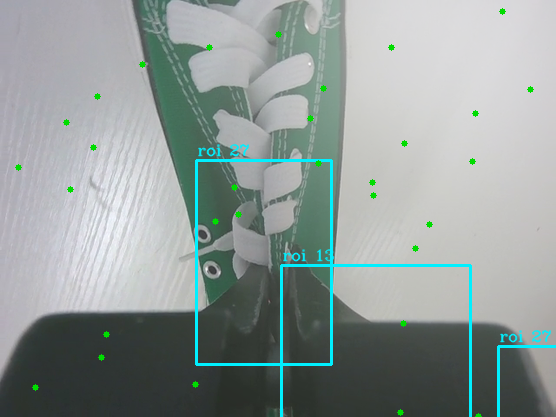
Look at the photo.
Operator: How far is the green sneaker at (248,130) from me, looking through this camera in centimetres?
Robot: 13.4
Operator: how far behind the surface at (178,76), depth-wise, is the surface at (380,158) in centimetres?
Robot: 5.9
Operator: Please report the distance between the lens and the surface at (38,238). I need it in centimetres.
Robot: 16.2
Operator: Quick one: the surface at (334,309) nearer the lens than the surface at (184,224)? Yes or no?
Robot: Yes.
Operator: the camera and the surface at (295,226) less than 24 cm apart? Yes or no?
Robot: Yes.
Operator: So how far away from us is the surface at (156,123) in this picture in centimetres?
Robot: 15.9
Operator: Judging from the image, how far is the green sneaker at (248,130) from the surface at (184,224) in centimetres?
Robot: 6.9
